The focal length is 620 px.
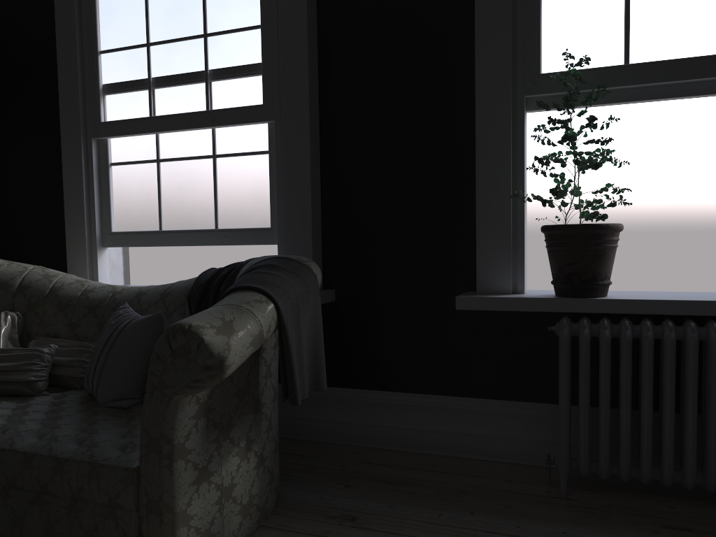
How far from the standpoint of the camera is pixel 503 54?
308 cm

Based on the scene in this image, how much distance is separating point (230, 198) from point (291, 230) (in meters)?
0.53

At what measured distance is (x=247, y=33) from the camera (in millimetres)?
3648

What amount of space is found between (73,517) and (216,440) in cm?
58

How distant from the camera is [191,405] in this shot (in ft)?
6.96

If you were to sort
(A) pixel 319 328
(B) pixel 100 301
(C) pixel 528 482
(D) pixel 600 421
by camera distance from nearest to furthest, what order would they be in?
(A) pixel 319 328 → (D) pixel 600 421 → (C) pixel 528 482 → (B) pixel 100 301

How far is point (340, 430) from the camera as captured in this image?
3652 millimetres

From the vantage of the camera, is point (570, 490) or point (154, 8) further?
point (154, 8)

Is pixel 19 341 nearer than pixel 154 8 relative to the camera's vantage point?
Yes

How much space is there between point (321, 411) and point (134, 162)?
6.65 ft

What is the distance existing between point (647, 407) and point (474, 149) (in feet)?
5.01

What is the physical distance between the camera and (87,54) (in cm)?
406

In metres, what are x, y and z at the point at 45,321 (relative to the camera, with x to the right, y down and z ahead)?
(-1.78, 0.23, 3.53)

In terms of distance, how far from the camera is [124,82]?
13.1ft

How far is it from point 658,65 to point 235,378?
2.36m

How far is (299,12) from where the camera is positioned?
346cm

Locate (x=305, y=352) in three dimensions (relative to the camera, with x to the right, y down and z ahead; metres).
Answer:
(-0.22, 0.29, 2.53)

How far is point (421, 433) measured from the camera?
348 cm

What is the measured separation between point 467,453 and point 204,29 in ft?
9.56

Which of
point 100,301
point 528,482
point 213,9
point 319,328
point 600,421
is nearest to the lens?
point 319,328

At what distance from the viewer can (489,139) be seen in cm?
313

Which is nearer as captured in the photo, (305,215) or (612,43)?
(612,43)

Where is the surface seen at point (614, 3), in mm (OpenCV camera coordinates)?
(1216, -1311, 2934)
